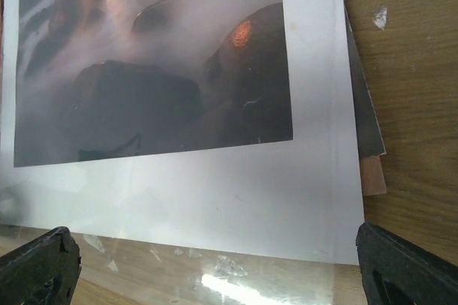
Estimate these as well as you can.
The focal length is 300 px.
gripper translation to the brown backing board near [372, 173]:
right: 6 centimetres; up: 1 centimetre; forward: 3 centimetres
